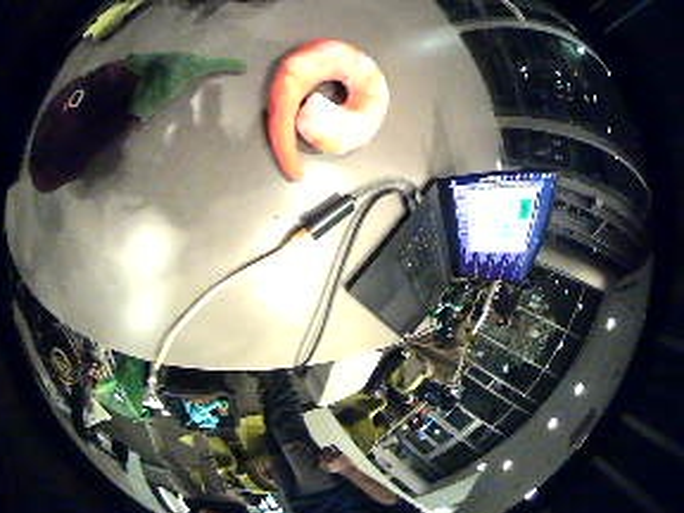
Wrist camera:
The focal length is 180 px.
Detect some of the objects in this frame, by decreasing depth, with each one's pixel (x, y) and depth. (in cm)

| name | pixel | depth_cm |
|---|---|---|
| grey cable | [371, 193] | 23.1 |
| pink shrimp toy | [295, 108] | 13.2 |

